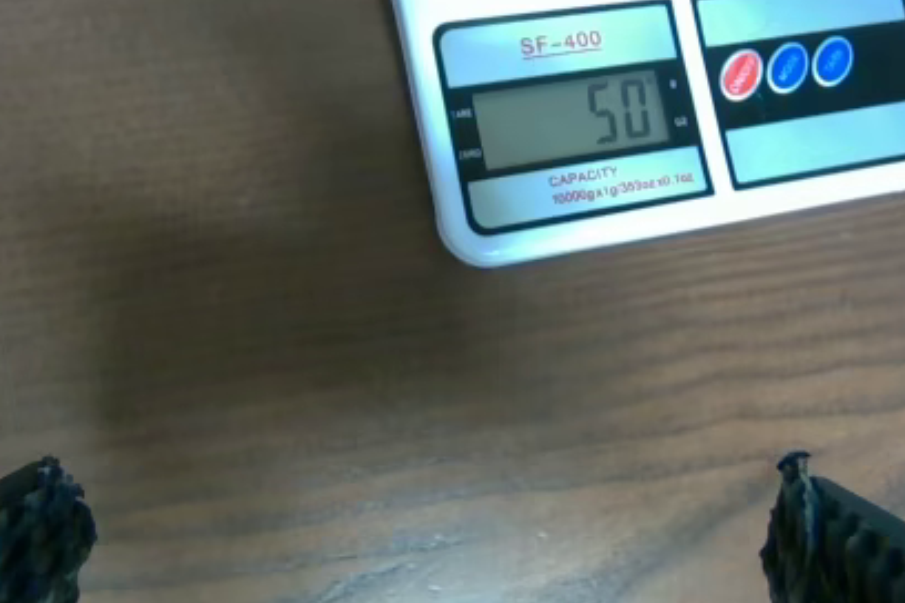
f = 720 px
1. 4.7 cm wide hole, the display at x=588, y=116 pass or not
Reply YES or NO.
YES
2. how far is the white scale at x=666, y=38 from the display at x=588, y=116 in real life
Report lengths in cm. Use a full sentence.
The display at x=588, y=116 and the white scale at x=666, y=38 are 3.2 cm apart.
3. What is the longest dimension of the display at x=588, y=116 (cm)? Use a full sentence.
At full length, the display at x=588, y=116 measures close to 5.1 cm.
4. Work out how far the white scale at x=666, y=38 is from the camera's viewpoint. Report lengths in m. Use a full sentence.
From the viewpoint of this photo, the white scale at x=666, y=38 is 0.194 m away.
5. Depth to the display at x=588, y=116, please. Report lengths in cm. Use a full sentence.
The display at x=588, y=116 appears at a camera distance of 18.9 cm.
